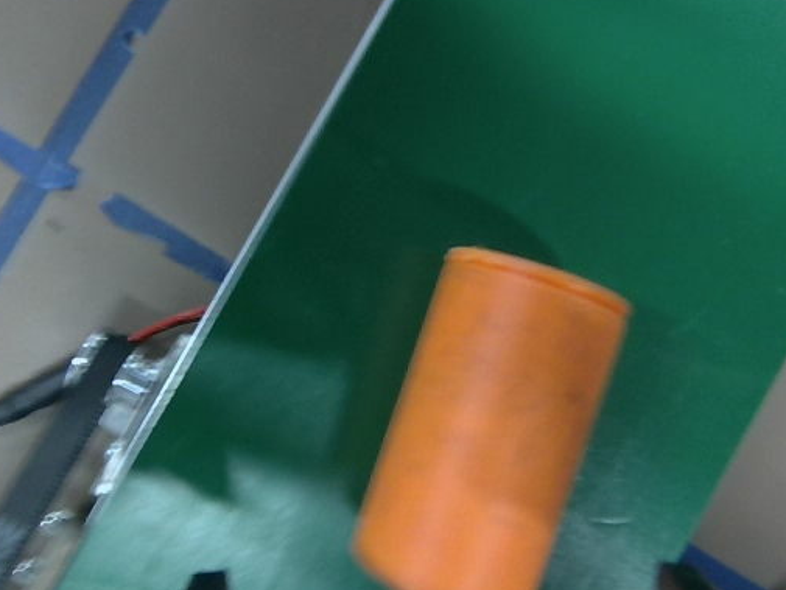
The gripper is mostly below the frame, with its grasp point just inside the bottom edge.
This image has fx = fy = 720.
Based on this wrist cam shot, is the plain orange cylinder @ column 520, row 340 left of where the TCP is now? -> nope
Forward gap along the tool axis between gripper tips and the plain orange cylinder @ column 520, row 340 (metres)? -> Along the gripper's pointing direction, the plain orange cylinder @ column 520, row 340 lies ahead of the fingertips by 0.013 m.
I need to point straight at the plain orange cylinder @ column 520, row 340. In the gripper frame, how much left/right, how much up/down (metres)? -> In the gripper frame, pointing the fingers straight at the plain orange cylinder @ column 520, row 340 calls for a shift of 0.020 m right and 0.054 m up.
